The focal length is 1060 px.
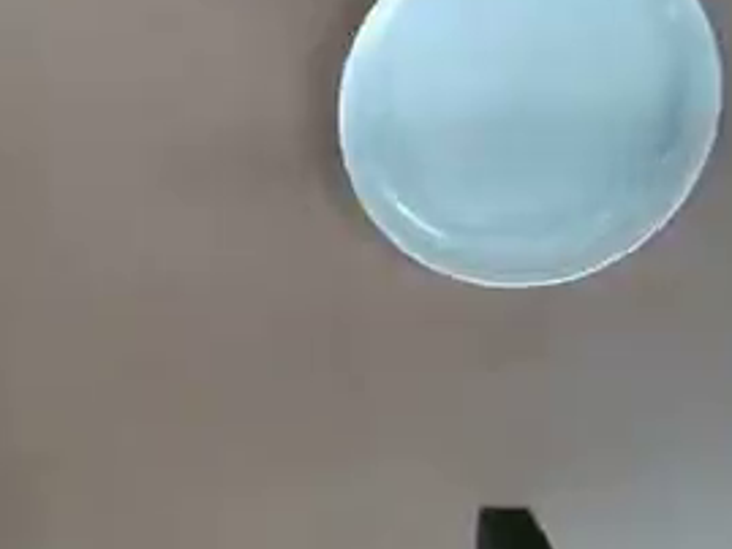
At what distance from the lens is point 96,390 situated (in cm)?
57.4

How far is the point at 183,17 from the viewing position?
0.504 meters

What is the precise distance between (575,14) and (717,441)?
262mm

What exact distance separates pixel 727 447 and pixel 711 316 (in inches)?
3.26

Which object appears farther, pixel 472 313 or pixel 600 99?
pixel 472 313

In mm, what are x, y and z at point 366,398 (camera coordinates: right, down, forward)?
(-2, 67, 595)

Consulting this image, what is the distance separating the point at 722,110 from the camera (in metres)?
0.556

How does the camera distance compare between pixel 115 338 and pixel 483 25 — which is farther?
pixel 115 338

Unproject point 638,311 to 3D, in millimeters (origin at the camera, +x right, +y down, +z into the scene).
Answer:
(144, 18, 594)

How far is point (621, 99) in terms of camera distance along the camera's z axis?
0.541 m

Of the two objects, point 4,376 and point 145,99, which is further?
point 4,376

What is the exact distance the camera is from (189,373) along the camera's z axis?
0.577m

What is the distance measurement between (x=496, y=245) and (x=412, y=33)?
0.120m

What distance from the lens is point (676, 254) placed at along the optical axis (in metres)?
0.584

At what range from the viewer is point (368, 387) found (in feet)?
1.944

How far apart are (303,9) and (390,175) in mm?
95

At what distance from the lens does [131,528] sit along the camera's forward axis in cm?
60.9

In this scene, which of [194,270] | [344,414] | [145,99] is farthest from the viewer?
[344,414]

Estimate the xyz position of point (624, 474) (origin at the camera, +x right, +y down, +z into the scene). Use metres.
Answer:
(0.144, 0.112, 0.632)

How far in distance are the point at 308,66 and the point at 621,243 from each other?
18.3cm

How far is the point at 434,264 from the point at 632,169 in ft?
0.366

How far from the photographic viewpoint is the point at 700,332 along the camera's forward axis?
60.3 centimetres

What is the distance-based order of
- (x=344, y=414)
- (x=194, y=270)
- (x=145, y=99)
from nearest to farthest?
(x=145, y=99) → (x=194, y=270) → (x=344, y=414)
